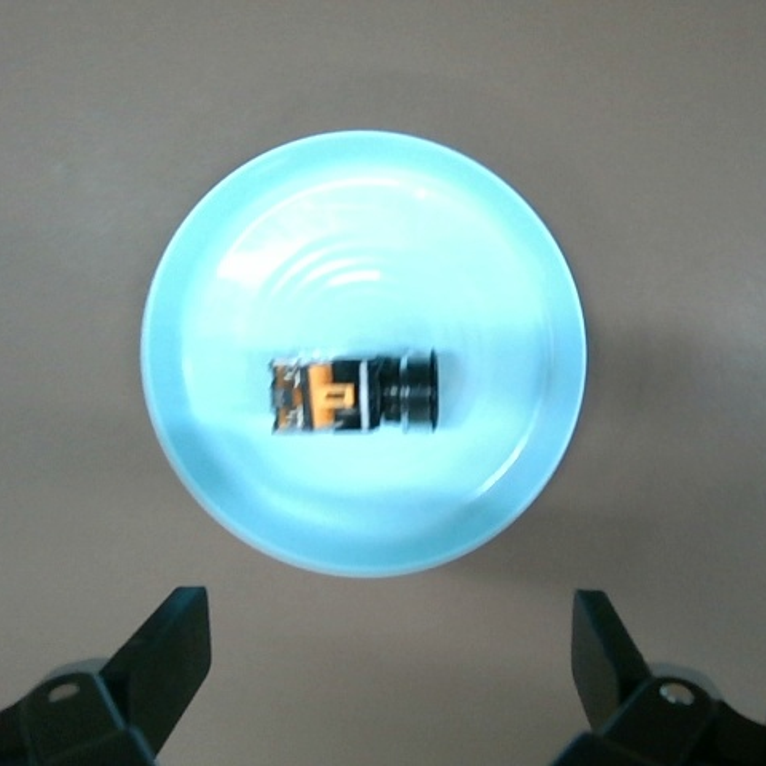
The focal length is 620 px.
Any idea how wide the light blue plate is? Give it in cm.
around 18.5 cm
